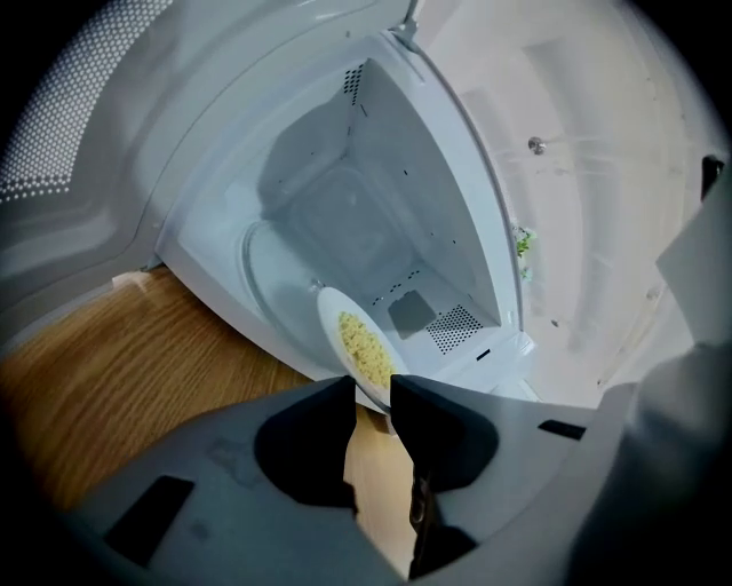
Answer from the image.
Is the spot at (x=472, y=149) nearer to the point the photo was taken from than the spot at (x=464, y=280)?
yes
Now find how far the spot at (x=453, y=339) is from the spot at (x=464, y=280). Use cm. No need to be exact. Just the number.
9
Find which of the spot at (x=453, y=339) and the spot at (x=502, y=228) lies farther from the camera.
spot at (x=453, y=339)
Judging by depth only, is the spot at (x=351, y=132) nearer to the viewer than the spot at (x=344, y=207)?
yes
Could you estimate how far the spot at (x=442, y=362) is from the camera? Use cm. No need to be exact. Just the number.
21
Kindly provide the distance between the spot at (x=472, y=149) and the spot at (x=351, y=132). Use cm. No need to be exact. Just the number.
16
